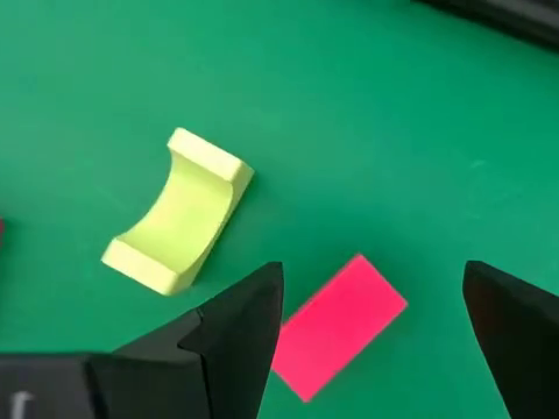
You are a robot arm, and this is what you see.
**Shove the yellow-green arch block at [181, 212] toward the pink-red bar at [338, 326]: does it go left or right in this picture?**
right

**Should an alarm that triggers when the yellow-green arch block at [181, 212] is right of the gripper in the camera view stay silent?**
yes

